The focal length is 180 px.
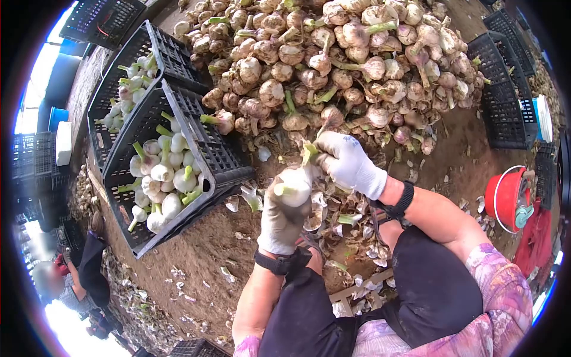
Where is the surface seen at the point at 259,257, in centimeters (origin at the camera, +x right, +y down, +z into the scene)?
(-5.8, 14.2, 28.7)

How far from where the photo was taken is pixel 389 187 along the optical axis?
0.246m

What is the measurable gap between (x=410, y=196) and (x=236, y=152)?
1.397 ft

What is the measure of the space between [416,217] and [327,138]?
193 mm

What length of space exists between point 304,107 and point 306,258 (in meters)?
0.325

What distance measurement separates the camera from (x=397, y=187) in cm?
24.3

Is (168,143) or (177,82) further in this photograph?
(168,143)

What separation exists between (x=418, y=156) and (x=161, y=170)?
2.308 ft

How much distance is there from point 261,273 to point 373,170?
0.247 metres

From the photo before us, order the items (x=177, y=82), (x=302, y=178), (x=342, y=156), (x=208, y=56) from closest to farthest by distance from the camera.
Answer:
(x=342, y=156), (x=302, y=178), (x=177, y=82), (x=208, y=56)

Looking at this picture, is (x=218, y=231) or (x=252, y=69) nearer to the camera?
(x=252, y=69)

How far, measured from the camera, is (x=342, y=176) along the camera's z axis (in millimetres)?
256

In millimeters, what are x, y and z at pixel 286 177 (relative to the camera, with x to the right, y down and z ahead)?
(-10, 5, 281)

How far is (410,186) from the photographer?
24.7cm

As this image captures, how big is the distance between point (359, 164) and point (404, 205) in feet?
0.329

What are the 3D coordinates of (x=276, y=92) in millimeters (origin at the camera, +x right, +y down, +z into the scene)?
(-35, -174, 359)

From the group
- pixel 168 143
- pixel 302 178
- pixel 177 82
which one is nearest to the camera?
pixel 302 178

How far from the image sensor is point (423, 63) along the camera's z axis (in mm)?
265

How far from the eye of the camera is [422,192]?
23.5 centimetres

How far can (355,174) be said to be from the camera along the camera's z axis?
9.80 inches

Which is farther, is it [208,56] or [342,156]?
[208,56]

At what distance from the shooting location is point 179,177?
0.394 meters

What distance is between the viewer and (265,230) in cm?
28.4
